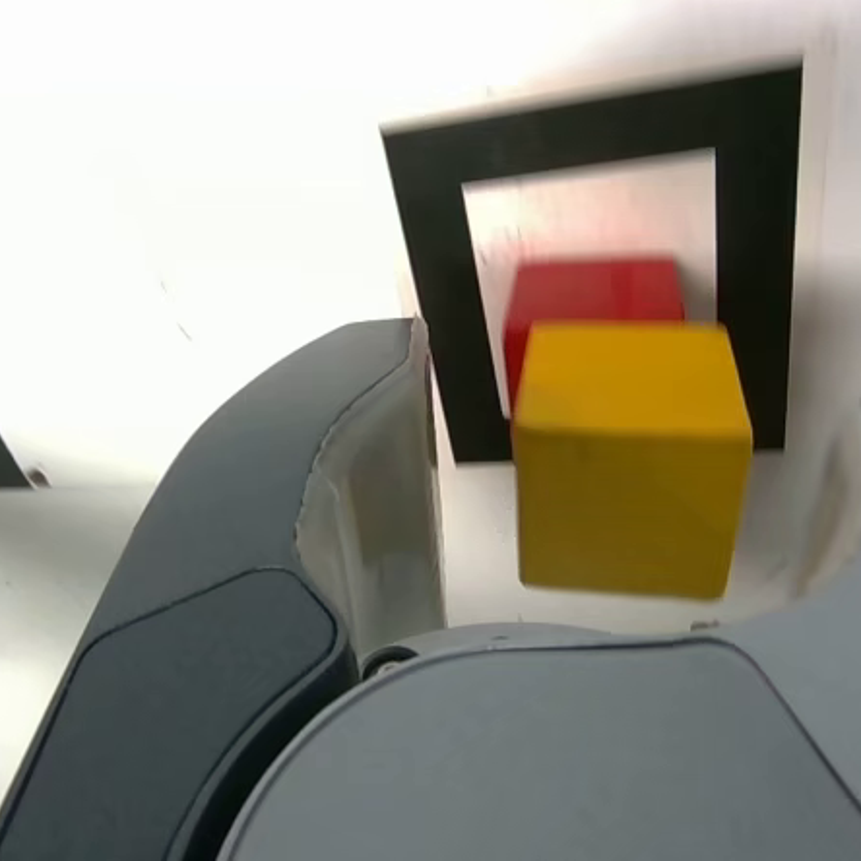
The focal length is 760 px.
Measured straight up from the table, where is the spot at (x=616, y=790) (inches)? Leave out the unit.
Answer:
6.3
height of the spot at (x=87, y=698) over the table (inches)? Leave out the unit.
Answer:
6.2
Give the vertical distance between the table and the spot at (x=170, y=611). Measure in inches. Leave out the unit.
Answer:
5.8
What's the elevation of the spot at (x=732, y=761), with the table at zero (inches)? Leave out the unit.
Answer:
6.2
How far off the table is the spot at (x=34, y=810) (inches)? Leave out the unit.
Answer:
6.5
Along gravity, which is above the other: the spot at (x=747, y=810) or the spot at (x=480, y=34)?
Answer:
spot at (x=747, y=810)
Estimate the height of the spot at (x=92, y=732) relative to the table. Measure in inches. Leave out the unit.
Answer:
6.3
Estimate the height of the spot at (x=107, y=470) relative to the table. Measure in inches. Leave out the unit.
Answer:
0.0
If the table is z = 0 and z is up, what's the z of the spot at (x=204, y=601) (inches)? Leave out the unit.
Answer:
5.7
